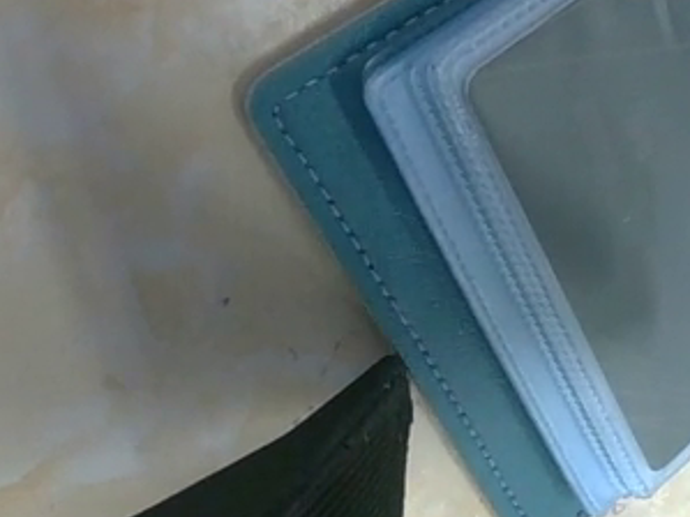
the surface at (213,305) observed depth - 5.5 in
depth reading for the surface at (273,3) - 5.0 in
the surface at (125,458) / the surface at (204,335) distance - 0.8 in
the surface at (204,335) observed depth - 5.5 in
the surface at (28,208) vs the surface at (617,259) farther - The surface at (617,259)
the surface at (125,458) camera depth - 5.6 in
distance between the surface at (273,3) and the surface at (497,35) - 1.1 in
